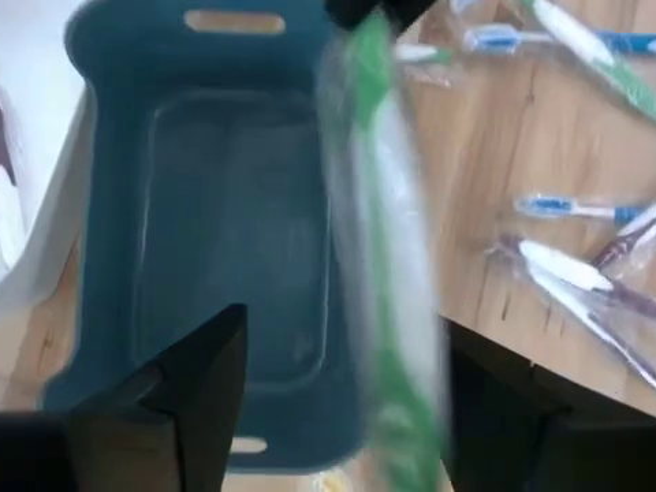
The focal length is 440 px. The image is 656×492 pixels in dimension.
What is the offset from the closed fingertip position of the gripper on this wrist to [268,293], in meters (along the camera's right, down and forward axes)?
(-0.036, 0.009, 0.149)

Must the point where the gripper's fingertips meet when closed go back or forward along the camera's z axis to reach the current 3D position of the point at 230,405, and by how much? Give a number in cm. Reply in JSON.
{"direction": "back", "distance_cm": 2.4}

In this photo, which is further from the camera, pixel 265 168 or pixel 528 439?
pixel 265 168

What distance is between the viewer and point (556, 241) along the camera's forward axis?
11.19 inches

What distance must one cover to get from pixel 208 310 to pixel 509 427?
20.9cm

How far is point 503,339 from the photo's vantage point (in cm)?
27.6

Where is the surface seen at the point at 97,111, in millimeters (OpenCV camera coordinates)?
(-121, -71, 223)

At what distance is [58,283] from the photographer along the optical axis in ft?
0.81

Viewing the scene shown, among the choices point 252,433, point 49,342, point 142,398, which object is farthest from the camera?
point 49,342

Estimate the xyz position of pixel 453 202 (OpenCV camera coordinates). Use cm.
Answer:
(7.5, -2.6, 27.9)

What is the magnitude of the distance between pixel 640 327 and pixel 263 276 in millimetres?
231

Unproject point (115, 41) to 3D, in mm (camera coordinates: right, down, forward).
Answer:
(-108, -104, 215)

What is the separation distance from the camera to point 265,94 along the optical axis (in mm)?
266

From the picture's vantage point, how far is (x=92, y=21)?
0.20m

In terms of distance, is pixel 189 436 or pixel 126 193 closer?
pixel 189 436

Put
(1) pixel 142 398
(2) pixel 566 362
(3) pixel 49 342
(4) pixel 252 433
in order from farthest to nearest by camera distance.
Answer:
(2) pixel 566 362 > (3) pixel 49 342 > (4) pixel 252 433 > (1) pixel 142 398

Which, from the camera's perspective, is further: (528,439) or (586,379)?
(586,379)

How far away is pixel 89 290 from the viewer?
0.693ft

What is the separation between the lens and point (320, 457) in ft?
0.61

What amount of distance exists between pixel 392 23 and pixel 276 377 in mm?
203

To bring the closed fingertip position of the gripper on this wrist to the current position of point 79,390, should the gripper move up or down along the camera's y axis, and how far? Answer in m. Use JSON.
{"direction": "down", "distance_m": 0.044}

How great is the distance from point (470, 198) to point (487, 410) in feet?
0.73

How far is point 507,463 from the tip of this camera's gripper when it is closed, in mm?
50

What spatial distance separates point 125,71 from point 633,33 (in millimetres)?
314

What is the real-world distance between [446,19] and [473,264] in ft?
0.51

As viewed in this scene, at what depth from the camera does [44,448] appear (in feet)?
0.11

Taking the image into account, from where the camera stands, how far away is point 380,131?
88mm
